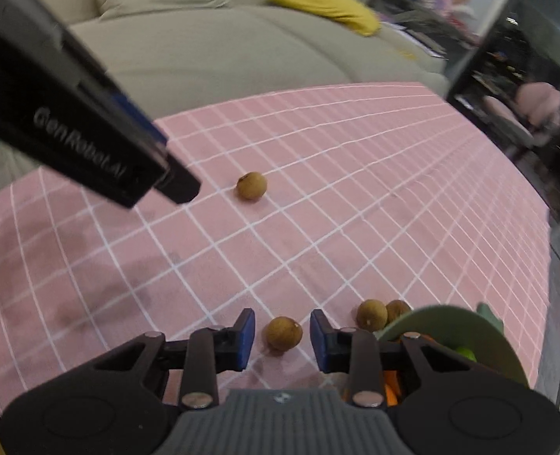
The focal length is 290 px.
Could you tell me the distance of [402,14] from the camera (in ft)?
4.411

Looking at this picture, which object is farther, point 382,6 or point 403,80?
point 382,6

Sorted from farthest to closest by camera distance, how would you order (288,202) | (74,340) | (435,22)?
(435,22) > (288,202) > (74,340)

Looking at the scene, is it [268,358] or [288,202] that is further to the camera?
[288,202]

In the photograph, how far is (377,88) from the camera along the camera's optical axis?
0.609 m

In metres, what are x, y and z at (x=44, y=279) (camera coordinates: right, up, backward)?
(-0.188, -0.037, -0.172)

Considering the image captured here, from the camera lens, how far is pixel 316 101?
0.454 m

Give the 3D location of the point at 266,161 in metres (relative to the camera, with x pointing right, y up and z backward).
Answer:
(-0.015, 0.074, -0.321)

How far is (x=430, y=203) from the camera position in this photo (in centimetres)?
37.3

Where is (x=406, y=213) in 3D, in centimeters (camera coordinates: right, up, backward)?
(15.8, 1.9, -34.0)

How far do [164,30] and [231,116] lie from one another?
1.222ft

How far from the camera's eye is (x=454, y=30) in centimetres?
136.9

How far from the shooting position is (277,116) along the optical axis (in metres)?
0.388

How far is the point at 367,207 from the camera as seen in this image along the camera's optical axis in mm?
322

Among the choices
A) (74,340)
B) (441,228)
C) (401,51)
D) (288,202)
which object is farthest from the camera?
(401,51)

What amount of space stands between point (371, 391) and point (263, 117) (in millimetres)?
373

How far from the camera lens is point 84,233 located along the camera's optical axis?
207mm

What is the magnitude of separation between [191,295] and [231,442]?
17.5 centimetres

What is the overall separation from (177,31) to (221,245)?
0.546 m

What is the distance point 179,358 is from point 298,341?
0.126 m

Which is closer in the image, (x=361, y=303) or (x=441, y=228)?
(x=361, y=303)

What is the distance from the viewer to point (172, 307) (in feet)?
0.643

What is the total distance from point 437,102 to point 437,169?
0.473 meters
